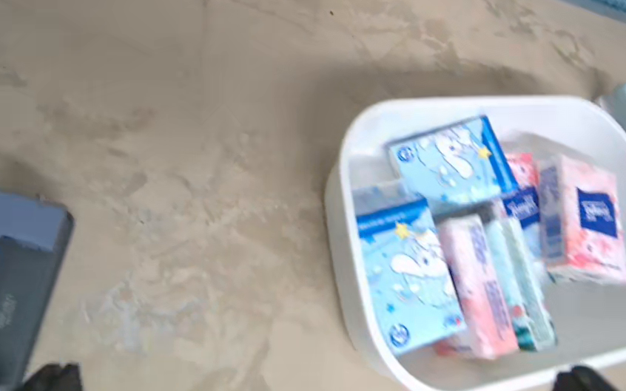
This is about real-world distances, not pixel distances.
Query: Please compute the straight-line distance between the spot at [616, 199] and the spot at [423, 191]. Round it. Answer in a sentence.
Result: The 3D distance between the spot at [616, 199] and the spot at [423, 191] comes to 0.15 m.
Query: Is the distance from the camera to the spot at [103, 234] greater than the distance to the spot at [616, 199]? (Y/N)
Result: N
Query: Where along the depth axis is the spot at [393, 126], counting from the camera? Round it. Answer in a sentence.
Result: The spot at [393, 126] has a depth from the camera of 0.34 m.
Query: Please report the distance between the lens and the spot at [423, 191]. Round it. Answer in a sentence.
Result: The range from the camera to the spot at [423, 191] is 0.34 m.
Query: Where along the depth axis is the spot at [7, 16], counting from the camera? Round it. Answer in a sentence.
Result: The spot at [7, 16] is at a depth of 0.31 m.
Query: Length of the straight line joining the spot at [103, 234] and the spot at [7, 16]? Round it. Answer in a sentence.
Result: The actual distance between the spot at [103, 234] and the spot at [7, 16] is close to 0.15 m.
Query: how far is the spot at [83, 211] from the spot at [393, 126] in real life
Round it. Answer in a sentence.
Result: The straight-line distance between the spot at [393, 126] and the spot at [83, 211] is 0.20 m.
